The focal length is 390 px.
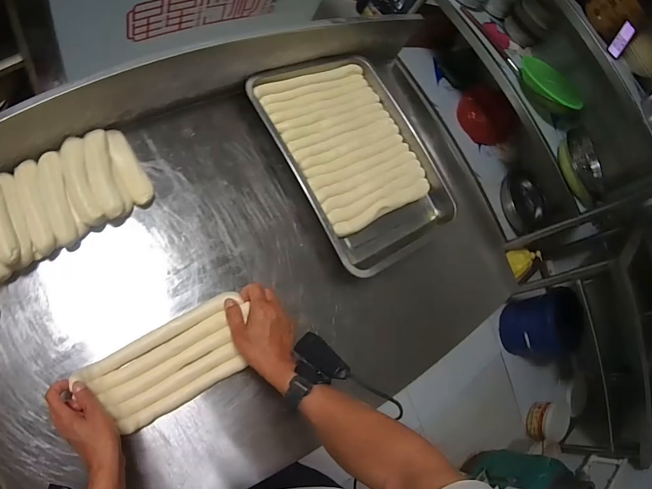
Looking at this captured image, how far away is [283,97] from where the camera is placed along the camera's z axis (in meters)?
0.666

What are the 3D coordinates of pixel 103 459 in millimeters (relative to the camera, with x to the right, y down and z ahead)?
(-238, 242, 337)

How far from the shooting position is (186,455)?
1.575 ft

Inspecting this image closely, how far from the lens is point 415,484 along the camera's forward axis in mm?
334

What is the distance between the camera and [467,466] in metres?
1.421

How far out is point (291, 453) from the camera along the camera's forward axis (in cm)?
53.2

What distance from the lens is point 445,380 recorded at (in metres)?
1.838

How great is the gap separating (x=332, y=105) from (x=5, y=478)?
84.1 cm

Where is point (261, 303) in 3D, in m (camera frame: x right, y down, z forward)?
(-0.085, 0.080, 0.518)

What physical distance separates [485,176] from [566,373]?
1.129 metres

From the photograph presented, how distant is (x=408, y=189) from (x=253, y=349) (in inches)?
16.90

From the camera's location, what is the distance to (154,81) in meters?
0.518

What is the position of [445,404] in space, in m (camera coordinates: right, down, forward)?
(0.651, 0.795, 1.848)

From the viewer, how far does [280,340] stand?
1.645ft

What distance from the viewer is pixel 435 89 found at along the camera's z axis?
1.858 meters

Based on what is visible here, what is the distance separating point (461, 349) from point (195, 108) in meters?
1.672

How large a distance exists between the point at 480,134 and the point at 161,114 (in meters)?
1.725
